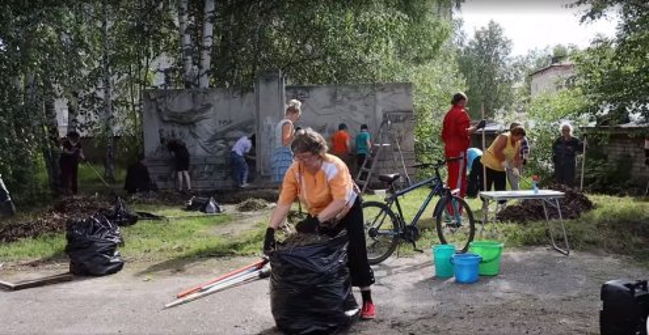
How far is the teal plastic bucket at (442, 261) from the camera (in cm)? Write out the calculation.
Endpoints: (444, 244), (444, 278)
Real span ≈ 33.6 cm
Apparent span = 278 − 244 = 34 px
Focal length ≈ 690 px
Distance from the camera = focal length × real span ÷ apparent span = 690 × 33.6 ÷ 34 = 681.9 cm
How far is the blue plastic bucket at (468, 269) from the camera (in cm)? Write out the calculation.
Endpoints: (466, 252), (466, 283)
Real span ≈ 29.6 cm
Apparent span = 283 − 252 = 31 px
Distance from the camera = focal length × real span ÷ apparent span = 690 × 29.6 ÷ 31 = 658.8 cm
